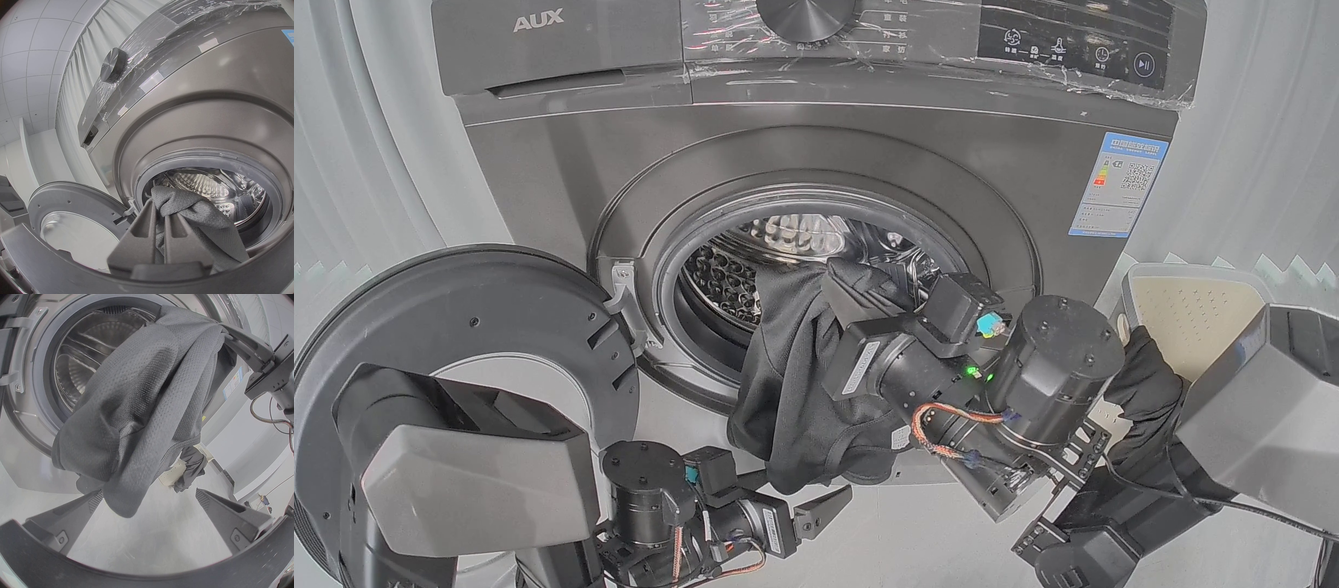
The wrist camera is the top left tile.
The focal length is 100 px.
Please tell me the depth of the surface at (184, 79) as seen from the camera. 3.6 in
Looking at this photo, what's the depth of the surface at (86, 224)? 8.9 in
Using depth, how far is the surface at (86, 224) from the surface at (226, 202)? 24.1 in
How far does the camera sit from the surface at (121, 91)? 5.7 in
